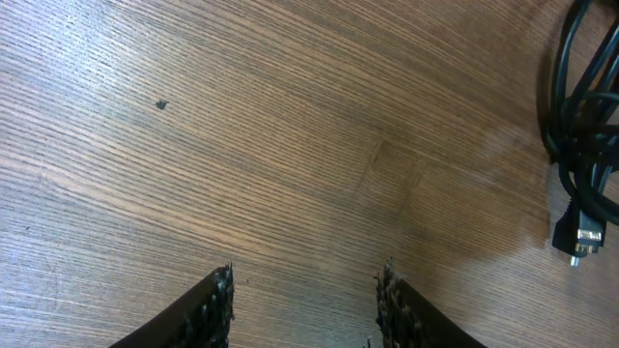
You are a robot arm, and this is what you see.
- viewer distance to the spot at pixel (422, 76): 8 inches.
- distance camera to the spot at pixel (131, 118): 6 inches.
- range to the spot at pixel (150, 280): 7 inches.
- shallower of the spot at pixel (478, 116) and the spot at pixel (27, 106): The spot at pixel (27, 106).
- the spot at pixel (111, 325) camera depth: 7 inches.
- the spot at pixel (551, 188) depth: 10 inches.
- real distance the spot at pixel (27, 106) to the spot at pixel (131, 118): 2 inches.
